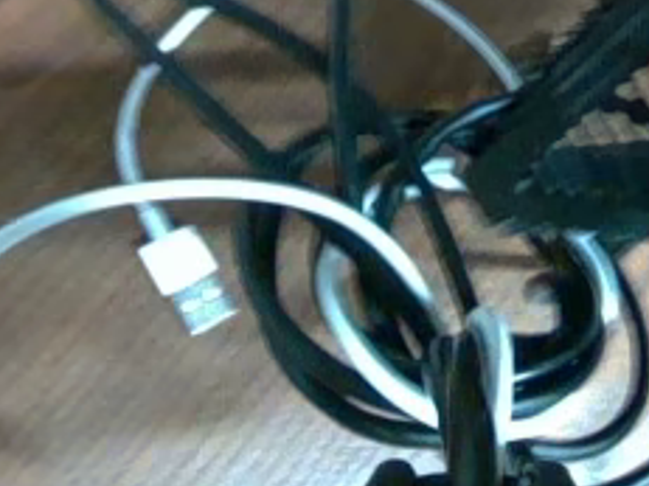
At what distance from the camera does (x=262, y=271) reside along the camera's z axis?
0.242 m

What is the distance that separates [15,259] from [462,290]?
11.6cm

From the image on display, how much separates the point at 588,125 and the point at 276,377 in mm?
110

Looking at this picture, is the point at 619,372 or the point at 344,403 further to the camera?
the point at 619,372

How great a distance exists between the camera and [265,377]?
0.818ft

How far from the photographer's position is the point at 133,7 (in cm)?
25.8

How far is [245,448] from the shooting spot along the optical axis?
0.246 metres

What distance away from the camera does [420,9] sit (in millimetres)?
273

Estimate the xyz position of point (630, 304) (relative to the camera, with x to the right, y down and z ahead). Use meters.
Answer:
(0.093, 0.019, 0.269)

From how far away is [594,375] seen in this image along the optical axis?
0.266 meters

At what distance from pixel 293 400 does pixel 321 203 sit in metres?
0.059

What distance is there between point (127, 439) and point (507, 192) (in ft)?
0.377

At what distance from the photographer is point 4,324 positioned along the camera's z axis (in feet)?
0.789

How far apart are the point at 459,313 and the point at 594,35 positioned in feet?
0.366

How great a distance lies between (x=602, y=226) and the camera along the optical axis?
0.189 meters

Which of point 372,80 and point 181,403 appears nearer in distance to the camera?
point 181,403

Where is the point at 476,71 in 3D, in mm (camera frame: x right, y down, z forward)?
(46, -52, 273)

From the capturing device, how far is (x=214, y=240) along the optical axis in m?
0.252

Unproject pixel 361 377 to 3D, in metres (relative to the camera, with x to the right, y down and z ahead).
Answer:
(0.010, 0.034, 0.233)

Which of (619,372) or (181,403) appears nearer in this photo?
(181,403)

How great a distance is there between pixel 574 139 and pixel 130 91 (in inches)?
4.82
